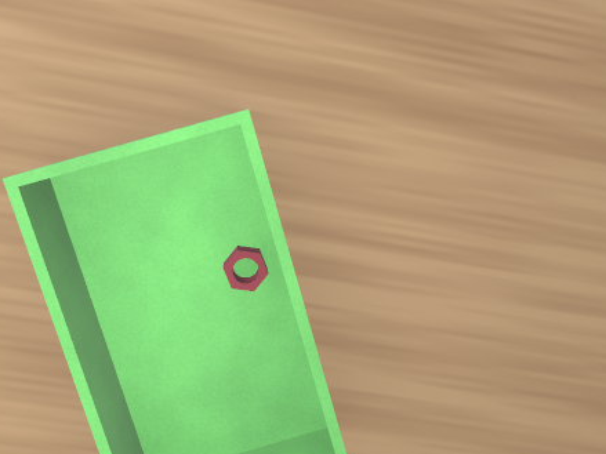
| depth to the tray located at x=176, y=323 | 20 centimetres |
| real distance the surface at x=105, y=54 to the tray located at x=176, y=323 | 9 centimetres |
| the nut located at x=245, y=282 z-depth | 19 centimetres |
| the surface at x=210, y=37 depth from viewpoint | 19 centimetres |
